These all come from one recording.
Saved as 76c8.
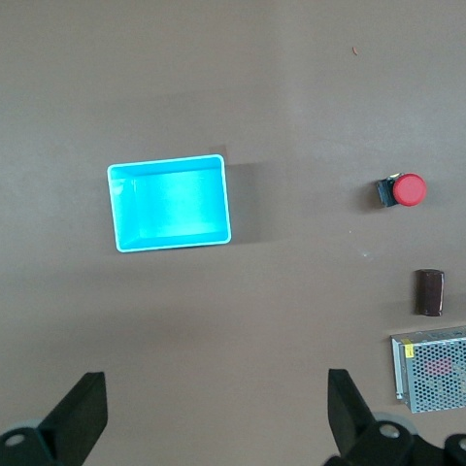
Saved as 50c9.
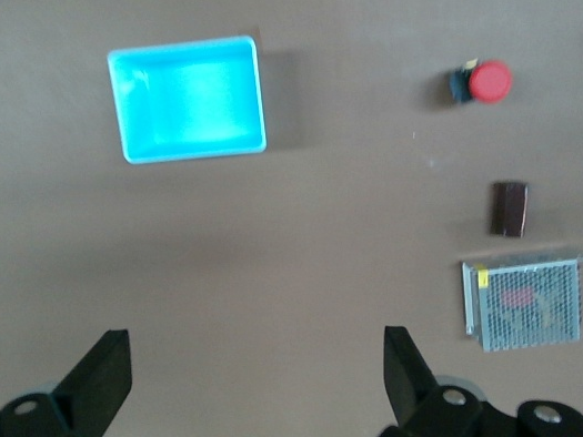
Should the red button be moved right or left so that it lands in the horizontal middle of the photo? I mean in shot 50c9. Left
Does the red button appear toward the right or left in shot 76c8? Right
